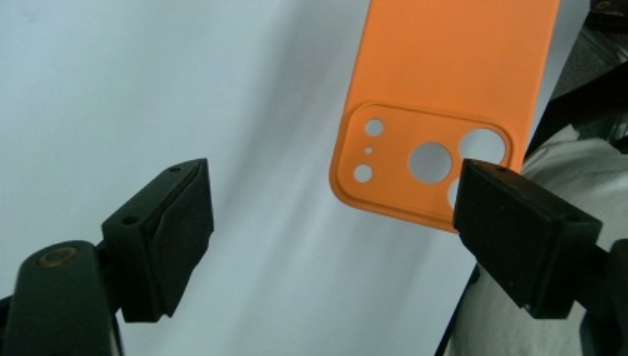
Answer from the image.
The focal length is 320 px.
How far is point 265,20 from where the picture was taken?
about 22.7 cm
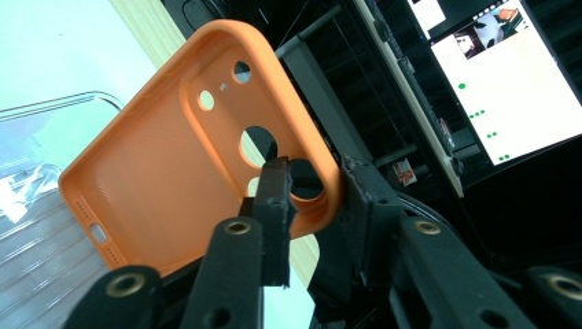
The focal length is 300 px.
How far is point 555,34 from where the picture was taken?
about 145.6 cm
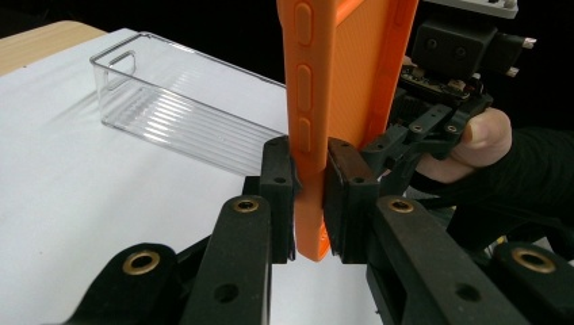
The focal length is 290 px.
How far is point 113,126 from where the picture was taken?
about 32.2 cm
